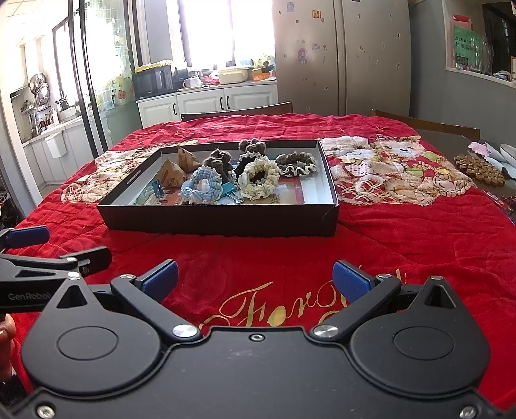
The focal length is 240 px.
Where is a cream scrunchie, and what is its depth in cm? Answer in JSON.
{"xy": [260, 190], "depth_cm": 32.3}
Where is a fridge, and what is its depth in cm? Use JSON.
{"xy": [344, 55], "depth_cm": 121.7}
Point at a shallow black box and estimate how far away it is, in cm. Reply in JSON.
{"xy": [314, 217], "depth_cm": 24.8}
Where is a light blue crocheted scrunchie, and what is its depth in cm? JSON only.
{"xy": [192, 195], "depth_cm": 31.6}
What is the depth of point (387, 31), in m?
1.051
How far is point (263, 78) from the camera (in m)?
1.833
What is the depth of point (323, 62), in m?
1.268
